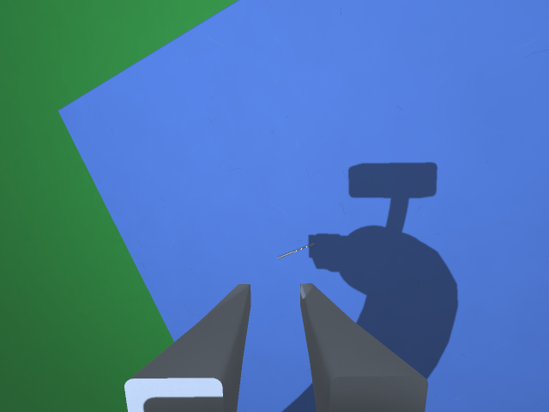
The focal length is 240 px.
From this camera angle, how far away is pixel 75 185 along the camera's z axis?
144.7cm

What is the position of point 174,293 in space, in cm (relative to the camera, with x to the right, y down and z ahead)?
(-16.5, 14.5, 39.3)

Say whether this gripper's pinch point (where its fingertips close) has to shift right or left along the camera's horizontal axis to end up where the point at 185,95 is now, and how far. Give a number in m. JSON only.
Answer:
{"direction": "left", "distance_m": 0.115}

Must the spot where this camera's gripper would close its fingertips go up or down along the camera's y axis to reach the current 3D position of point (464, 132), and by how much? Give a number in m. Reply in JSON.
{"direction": "up", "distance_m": 0.129}

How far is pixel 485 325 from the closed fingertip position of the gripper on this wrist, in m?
0.325

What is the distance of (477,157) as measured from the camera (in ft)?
0.840

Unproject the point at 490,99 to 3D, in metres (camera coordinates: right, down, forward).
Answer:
(0.218, -0.108, 0.241)

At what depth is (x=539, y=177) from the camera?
0.816 ft

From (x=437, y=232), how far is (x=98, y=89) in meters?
0.480

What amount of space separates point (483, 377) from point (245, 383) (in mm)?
349

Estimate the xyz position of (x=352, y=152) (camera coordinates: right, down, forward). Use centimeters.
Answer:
(9.3, -6.3, 28.1)

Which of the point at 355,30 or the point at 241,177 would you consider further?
the point at 241,177

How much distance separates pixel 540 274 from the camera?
271mm

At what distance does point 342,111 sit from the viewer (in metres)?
0.272

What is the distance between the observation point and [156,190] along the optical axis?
35.1cm

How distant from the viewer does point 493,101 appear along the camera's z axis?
0.791ft

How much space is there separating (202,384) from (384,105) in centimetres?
29.0

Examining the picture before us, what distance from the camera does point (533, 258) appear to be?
269mm

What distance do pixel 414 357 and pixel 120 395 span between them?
2.449m

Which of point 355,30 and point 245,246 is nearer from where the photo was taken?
point 355,30

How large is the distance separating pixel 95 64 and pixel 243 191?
144.0 cm

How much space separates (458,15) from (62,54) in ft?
5.747

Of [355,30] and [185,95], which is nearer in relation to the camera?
[355,30]

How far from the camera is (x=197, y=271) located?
372 mm

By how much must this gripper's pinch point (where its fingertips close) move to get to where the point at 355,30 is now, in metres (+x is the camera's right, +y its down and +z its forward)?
(0.085, -0.236, 0.112)
